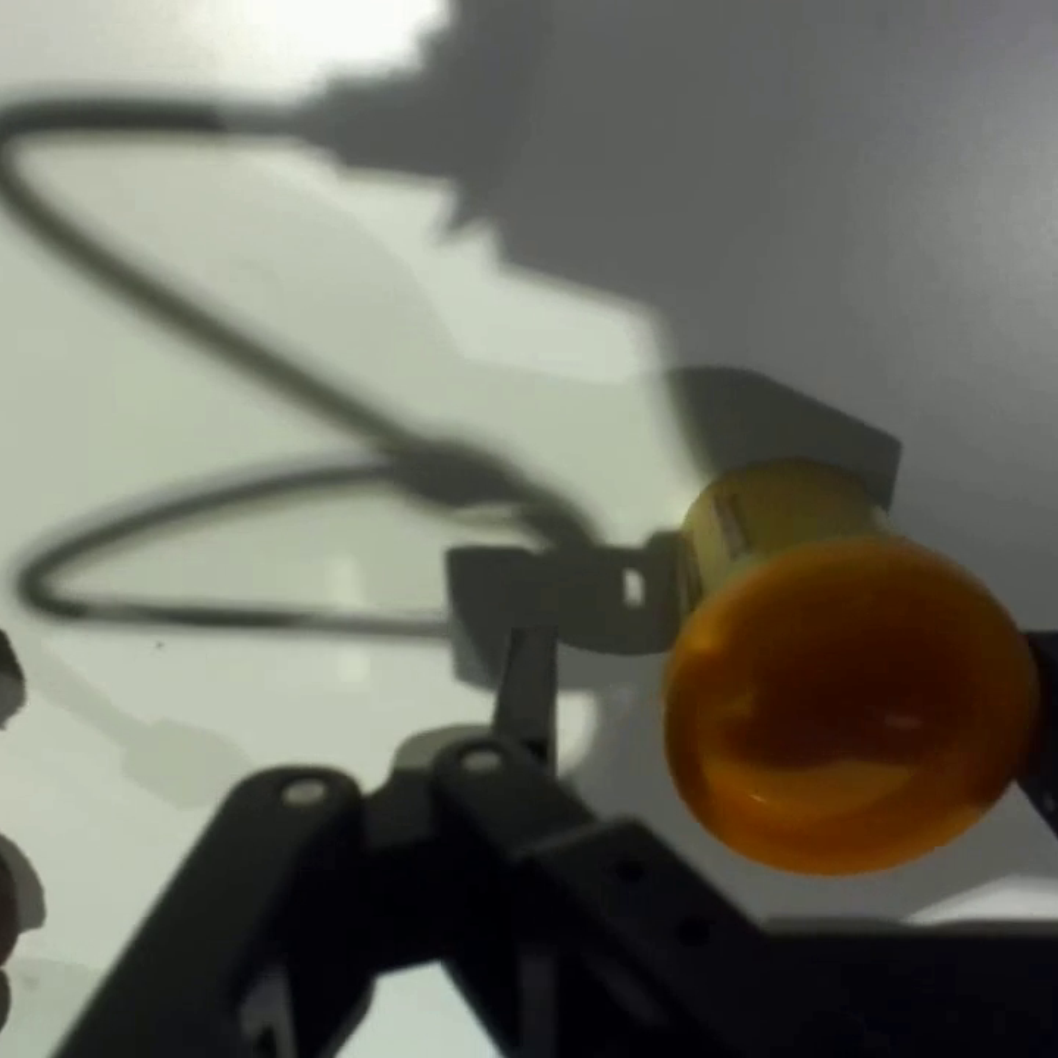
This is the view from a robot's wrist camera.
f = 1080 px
The breadth of the orange-lidded tub @ <850, 706> is about five centimetres.
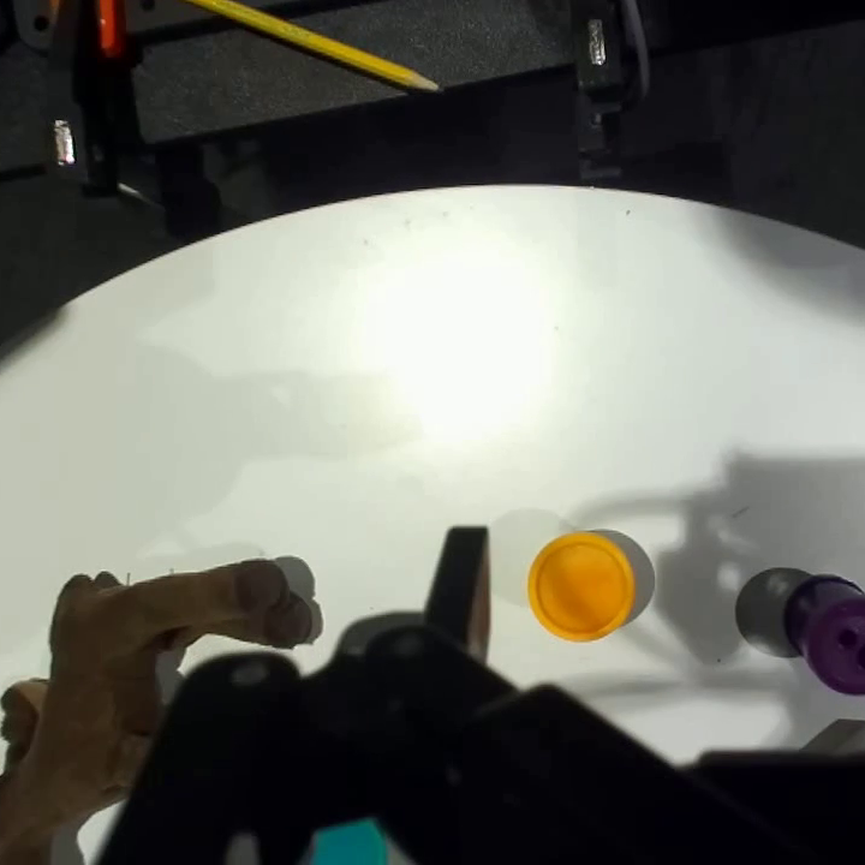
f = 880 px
The breadth of the yellow tub @ <583, 586> is about five centimetres.
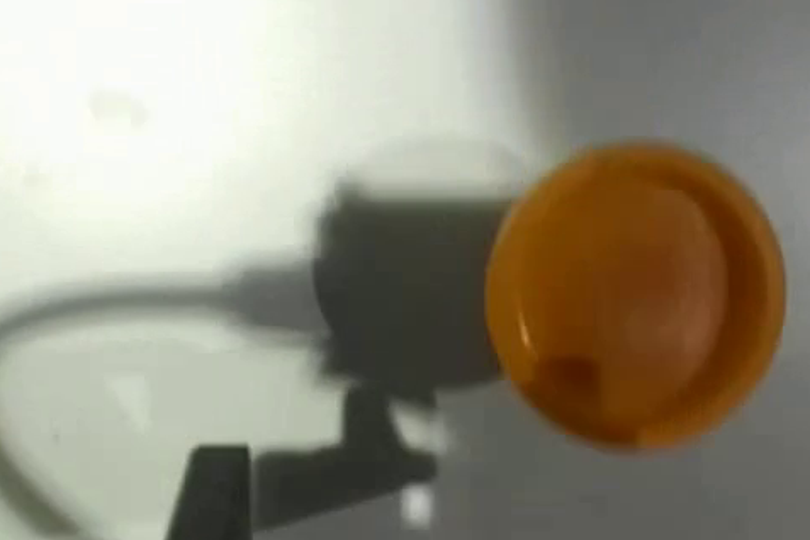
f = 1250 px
The breadth of the orange tub @ <634, 298> is about five centimetres.
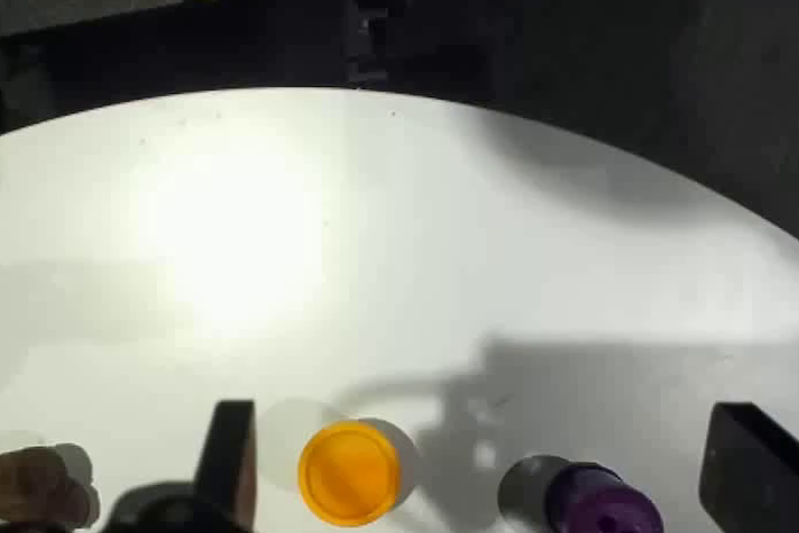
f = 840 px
The breadth of the orange lid @ <349, 472> is about five centimetres.
